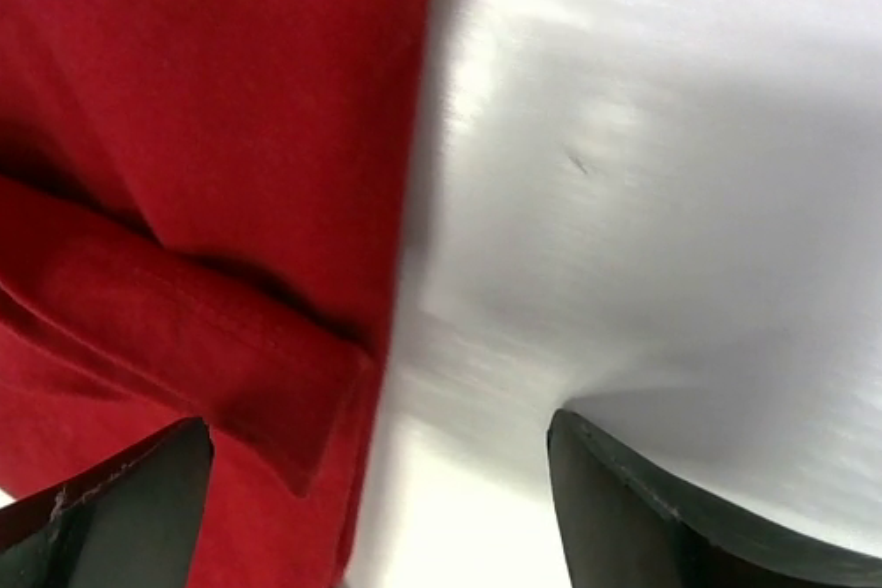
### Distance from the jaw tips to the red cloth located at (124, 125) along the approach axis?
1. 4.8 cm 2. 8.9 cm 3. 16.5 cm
1. 4.8 cm

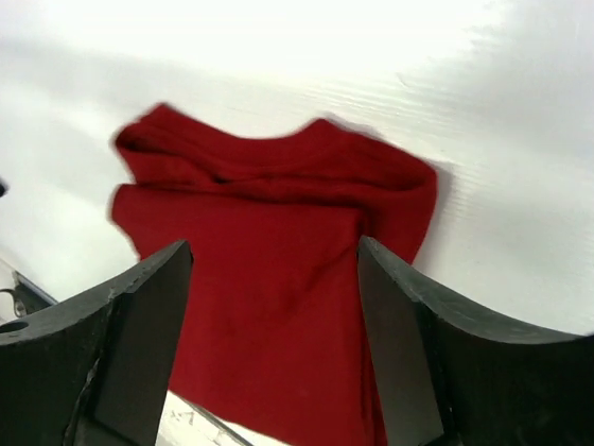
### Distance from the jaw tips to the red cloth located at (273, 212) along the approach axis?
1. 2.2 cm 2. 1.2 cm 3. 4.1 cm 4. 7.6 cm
4. 7.6 cm

